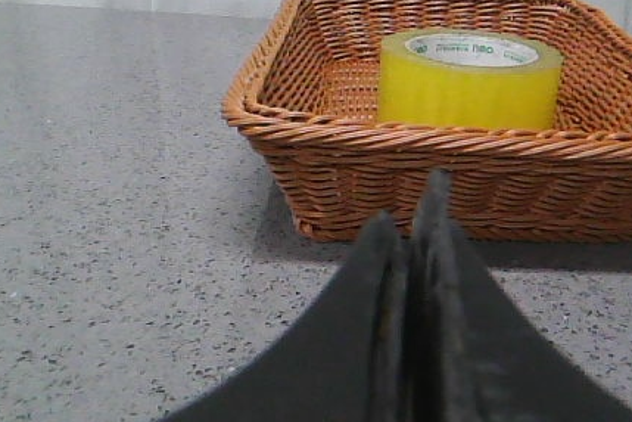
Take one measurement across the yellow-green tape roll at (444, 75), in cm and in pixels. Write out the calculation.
Physical span ≈ 10.2 cm
Edge pixels: (381, 74), (557, 83)
Apparent span = sqrt((557 - 381)^2 + (83 - 74)^2) = 176 px
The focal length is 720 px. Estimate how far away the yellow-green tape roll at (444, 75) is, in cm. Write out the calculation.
Distance = focal length * physical span / apparent span = 720 * 10.2 / 176 = 41.7 cm
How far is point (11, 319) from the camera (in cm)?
27.0
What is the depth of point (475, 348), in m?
0.078
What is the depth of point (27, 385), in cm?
23.8
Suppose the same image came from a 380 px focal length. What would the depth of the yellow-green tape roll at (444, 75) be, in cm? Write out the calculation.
Distance = focal length * physical span / apparent span = 380 * 10.2 / 176 = 22.0 cm
